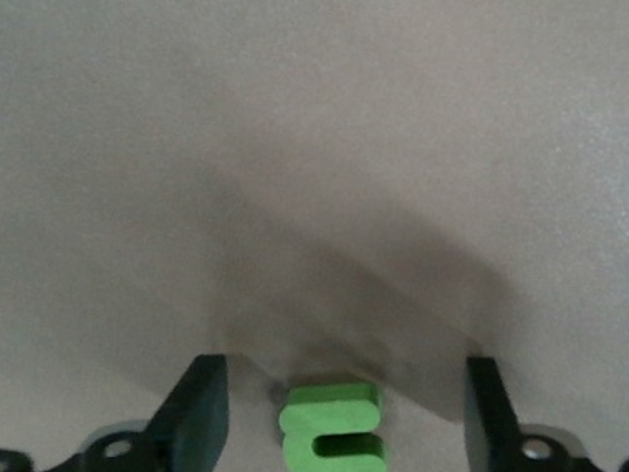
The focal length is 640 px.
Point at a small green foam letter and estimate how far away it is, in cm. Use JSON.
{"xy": [333, 451], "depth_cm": 15.4}
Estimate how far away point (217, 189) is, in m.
0.149
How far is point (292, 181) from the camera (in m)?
0.148
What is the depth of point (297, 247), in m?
0.151
